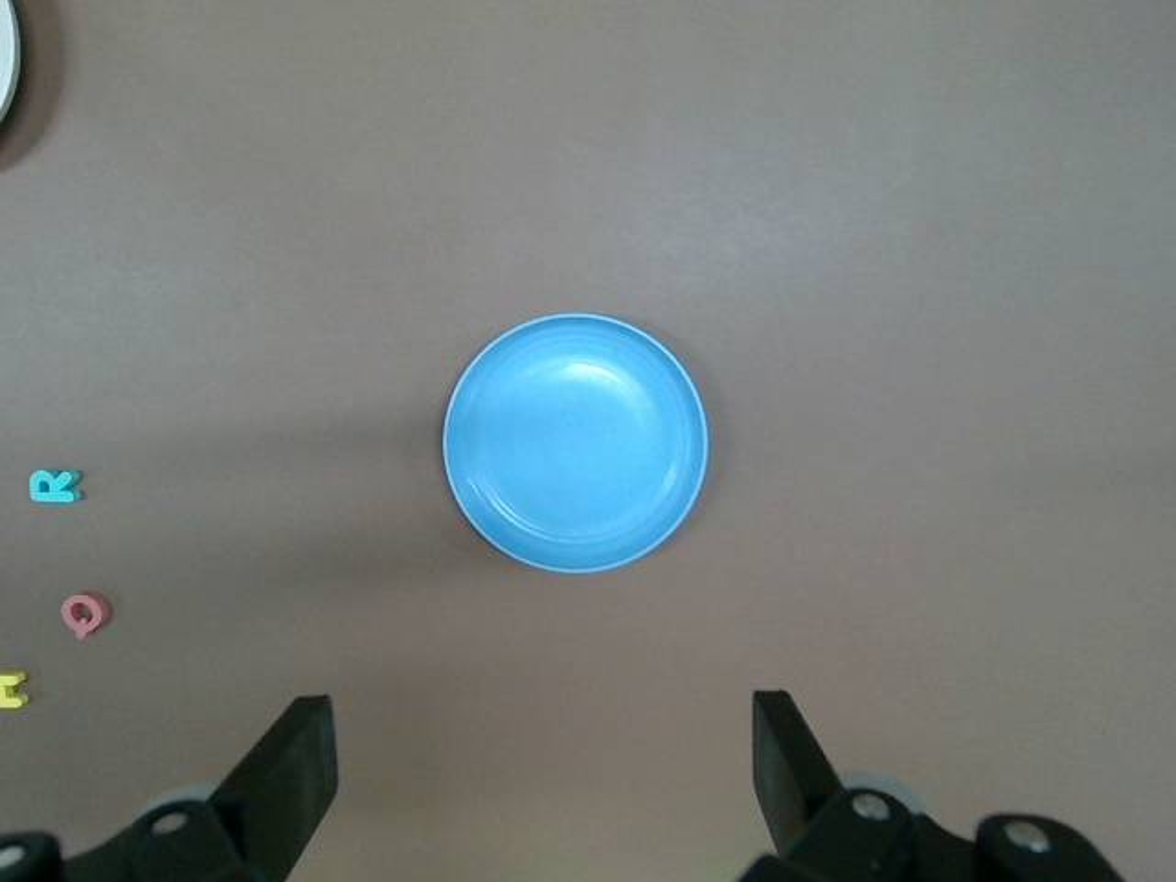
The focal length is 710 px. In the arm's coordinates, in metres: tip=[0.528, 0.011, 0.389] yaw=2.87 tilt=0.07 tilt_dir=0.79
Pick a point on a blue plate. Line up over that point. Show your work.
Blue plate: pixel (574, 421)
Spot straight below the gripper: (589, 433)
Gap right in the image ≈ -0.011 m
Gap up in the image ≈ 0.010 m
Image right, in the arm's axes = (cos(yaw), sin(yaw)) = (cos(2.87), sin(2.87)) = (-0.963, 0.268)
Image up, in the arm's axes = (-sin(yaw), cos(yaw)) = (-0.268, -0.963)
Move = gap right × image right + gap up × image up = -0.011 × (-0.963, 0.268) + 0.010 × (-0.268, -0.963) = (0.008, -0.013) m
New position = tip + move = (0.528, 0.011) + (0.008, -0.013) = (0.536, -0.002) m
Length of the move = √(0.008² + (-0.013)²) = 0.015 m
Lined up before the move (within 0.02 m)? 0.015 < 0.02, so yes
